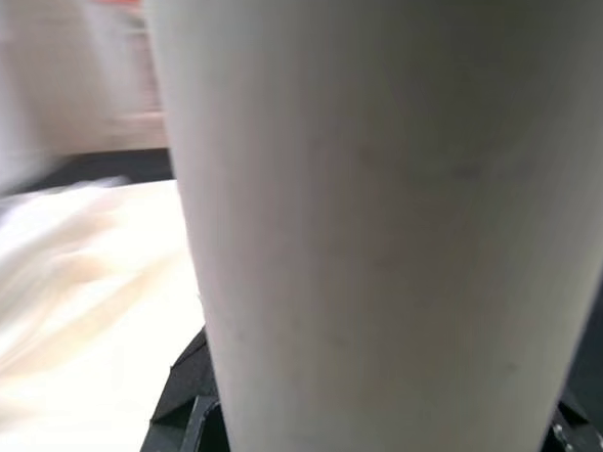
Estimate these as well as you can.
[request] Is the point at (80, 200) less than 100 centimeters out from the lens? Write 1 for yes and 0 for no.
[reply] 1
[request] What is the true 3D distance from the point at (234, 298) to the point at (80, 200), in cm? Roughly is fine.
[reply] It comes to 49 centimeters.
[request] Please compare the point at (572, 73) and the point at (18, 395) and say which is nearer to the camera.
[reply] The point at (572, 73) is closer to the camera.
[request] How far is the point at (431, 209) from me, looking through this camera, in cm? Roughly is fine.
[reply] I'd estimate 4 centimeters.
[request] nearer the camera? the point at (296, 46) or the point at (39, 352)
[reply] Pretty sure it's the point at (296, 46).
